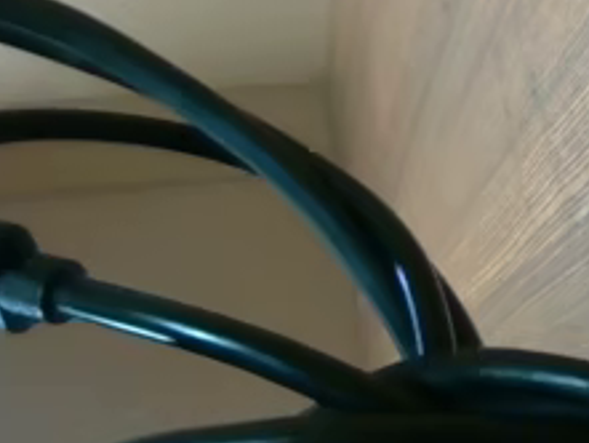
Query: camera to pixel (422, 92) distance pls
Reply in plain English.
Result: In camera coordinates, pixel (422, 92) has a depth of 548 mm.
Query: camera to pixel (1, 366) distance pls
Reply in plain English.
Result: In camera coordinates, pixel (1, 366) has a depth of 959 mm.
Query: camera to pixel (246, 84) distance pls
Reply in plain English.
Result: In camera coordinates, pixel (246, 84) has a depth of 1012 mm.
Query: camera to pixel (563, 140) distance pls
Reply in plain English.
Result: In camera coordinates, pixel (563, 140) has a depth of 326 mm.
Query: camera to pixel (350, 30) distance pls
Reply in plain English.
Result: In camera coordinates, pixel (350, 30) has a depth of 790 mm.
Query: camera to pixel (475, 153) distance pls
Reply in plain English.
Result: In camera coordinates, pixel (475, 153) has a depth of 447 mm.
